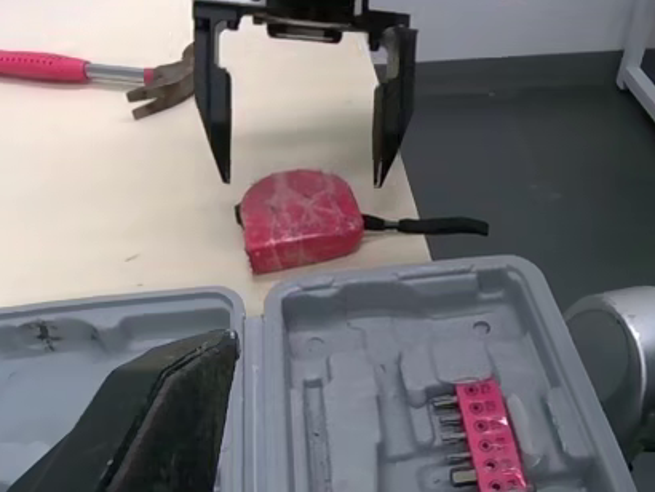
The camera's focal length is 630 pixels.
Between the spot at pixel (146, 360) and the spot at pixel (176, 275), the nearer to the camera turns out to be the spot at pixel (146, 360).
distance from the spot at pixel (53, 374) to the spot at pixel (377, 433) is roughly 140 millimetres
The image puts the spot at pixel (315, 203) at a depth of 317 millimetres.
